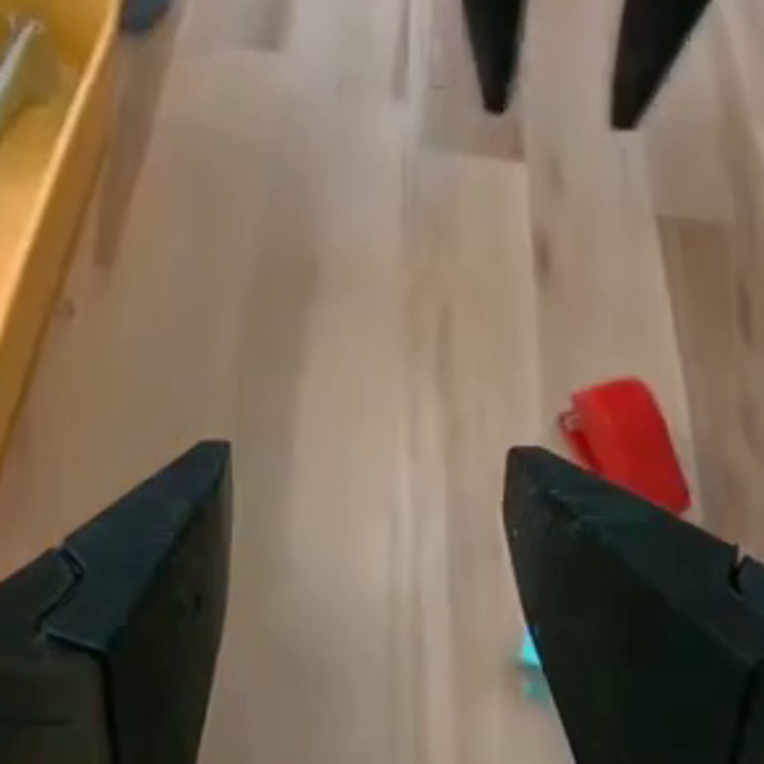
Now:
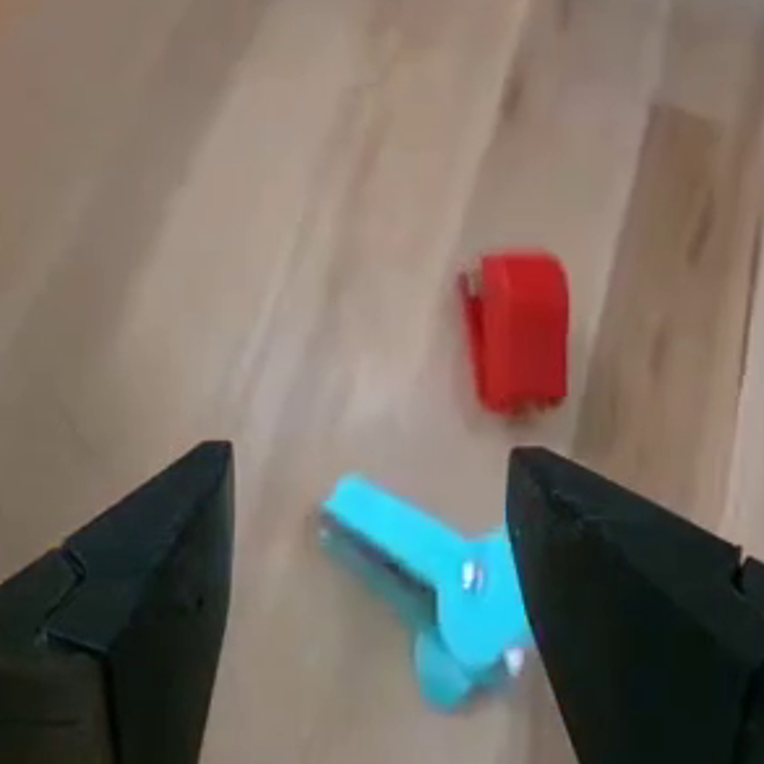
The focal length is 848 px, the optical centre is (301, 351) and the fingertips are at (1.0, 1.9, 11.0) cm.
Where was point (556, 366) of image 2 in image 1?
[672, 472]
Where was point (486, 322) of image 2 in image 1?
[594, 449]
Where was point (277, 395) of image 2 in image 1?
[440, 562]
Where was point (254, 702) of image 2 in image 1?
out of view
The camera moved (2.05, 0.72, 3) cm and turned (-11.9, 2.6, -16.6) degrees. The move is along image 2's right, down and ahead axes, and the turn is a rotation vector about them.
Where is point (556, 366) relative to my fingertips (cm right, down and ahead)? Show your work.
Match in image 1: (672, 472)
Lens distortion: small
Without the rotation = (672, 472) rotated by (11.9, -2.6, 16.6) degrees = (598, 389)
Shift in x = 598 - 556 = 42 px
Pixels from centre = 598 - 301 = 297 px
Depth = (focal length × move right - pixels from centre × move ahead) / shift = (848 × 2.05 - 297 × 3) / 42 = (1738.4 - 891) / 42 = 847.4 / 42 = 20.2 cm
Right of the camera = (x - centre x) × depth / focal length = (556 - 301) × 20.2 / 848 = 6.1 cm
Down from the camera = (y - centre y) × depth / focal length = (366 - 351) × 20.2 / 848 = 0.4 cm
Offset = (right, down, depth) - fingertips = (6.1, 0.4, 20.2) - (1.0, 1.9, 11.0) = (5.1, -1.5, 9.2) cm
Between the fingers? no
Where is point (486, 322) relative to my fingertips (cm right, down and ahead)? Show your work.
Match in image 1: (594, 449)
Lens distortion: small
Without the rotation = (594, 449) rotated by (11.9, -2.6, 16.6) degrees = (535, 347)
Shift in x = 535 - 486 = 49 px
Pixels from centre = 535 - 301 = 234 px
Depth = (focal length × move right - pixels from centre × move ahead) / shift = (848 × 2.05 - 234 × 3) / 49 = (1738.4 - 702) / 49 = 1036.4 / 49 = 21.2 cm
Right of the camera = (x - centre x) × depth / focal length = (486 - 301) × 21.2 / 848 = 4.6 cm
Down from the camera = (y - centre y) × depth / focal length = (322 - 351) × 21.2 / 848 = -0.7 cm
Offset = (right, down, depth) - fingertips = (4.6, -0.7, 21.2) - (1.0, 1.9, 11.0) = (3.6, -2.6, 10.2) cm
Between the fingers? no
